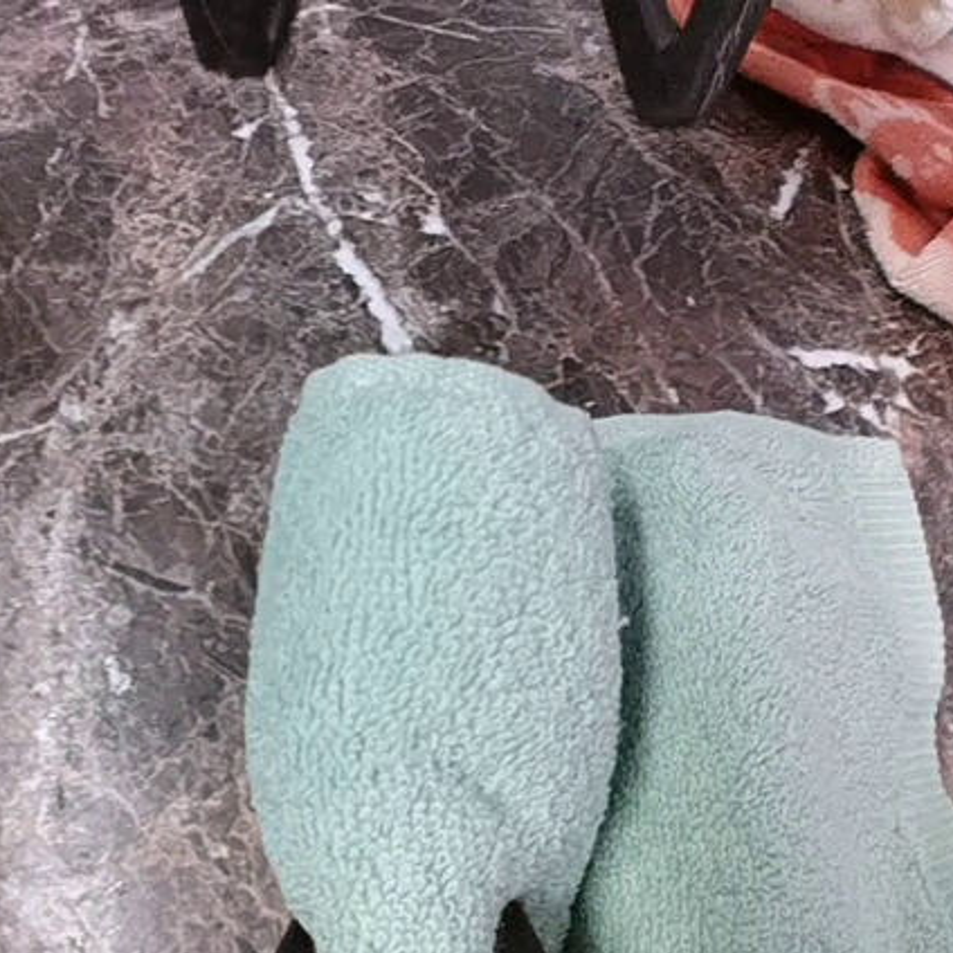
sideways alignment to the small pale sage-green towel @ <787, 911>: 5cm right
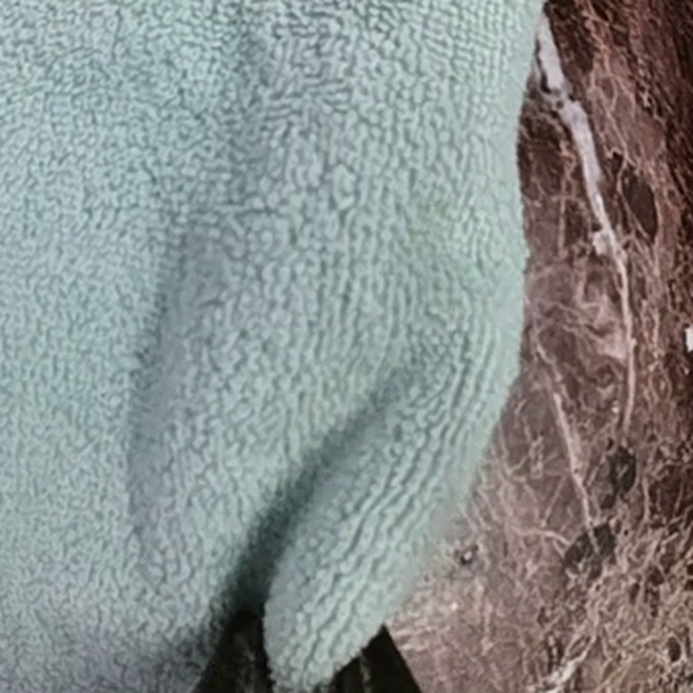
sideways alignment to the towel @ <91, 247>: 3cm left
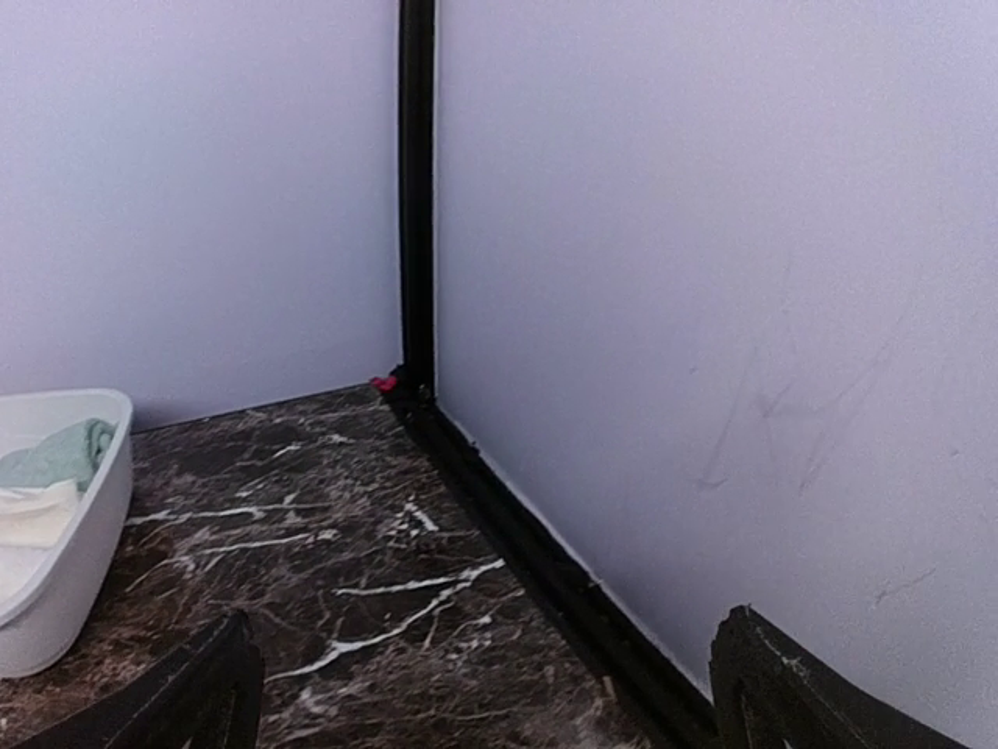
sideways alignment to the towel @ <36, 515>: 33cm left
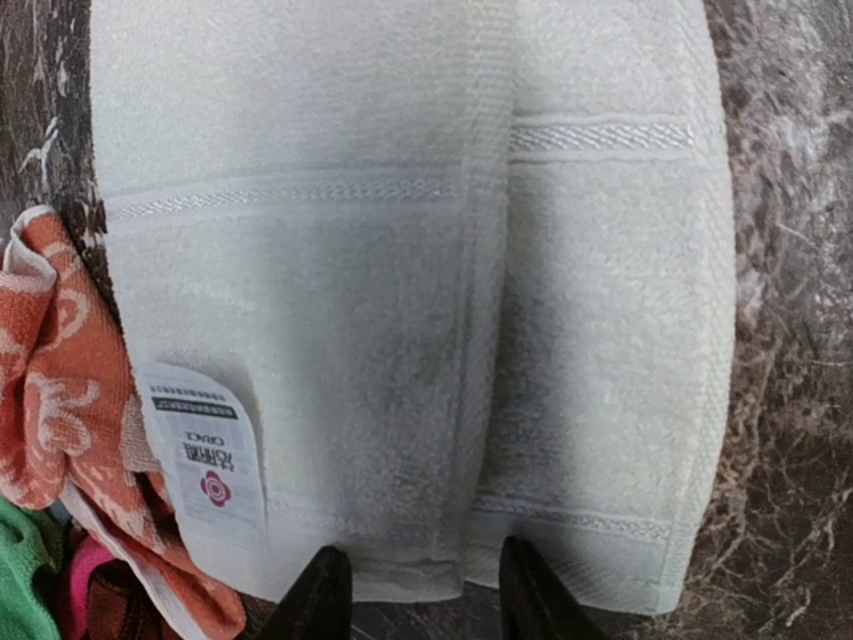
sideways alignment to the orange towel @ <69, 403>: 12cm left
